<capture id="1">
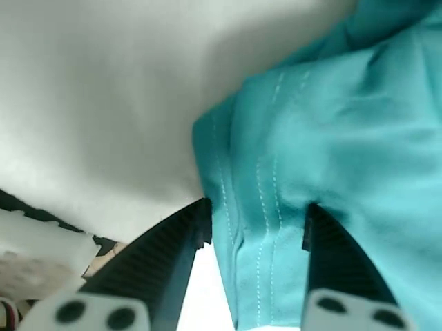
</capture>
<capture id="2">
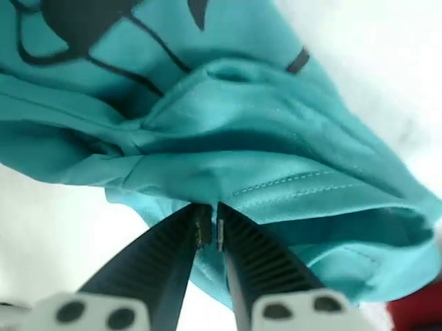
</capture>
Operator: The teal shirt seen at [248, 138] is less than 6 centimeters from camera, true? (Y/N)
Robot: N
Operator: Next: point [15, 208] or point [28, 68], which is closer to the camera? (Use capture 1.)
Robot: point [28, 68]
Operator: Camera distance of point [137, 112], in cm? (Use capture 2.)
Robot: 13.3 centimeters
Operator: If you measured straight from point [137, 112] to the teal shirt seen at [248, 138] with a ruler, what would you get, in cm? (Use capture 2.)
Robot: 4.9 centimeters
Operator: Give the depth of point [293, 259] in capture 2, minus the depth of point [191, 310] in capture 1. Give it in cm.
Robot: -5.4 centimeters
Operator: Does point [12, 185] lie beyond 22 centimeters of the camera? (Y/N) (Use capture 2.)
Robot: N
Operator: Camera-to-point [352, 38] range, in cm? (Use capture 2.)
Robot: 11.6 centimeters
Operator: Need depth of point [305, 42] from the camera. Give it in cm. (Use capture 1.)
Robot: 8.1 centimeters
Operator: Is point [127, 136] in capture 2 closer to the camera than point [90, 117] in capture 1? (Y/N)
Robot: N
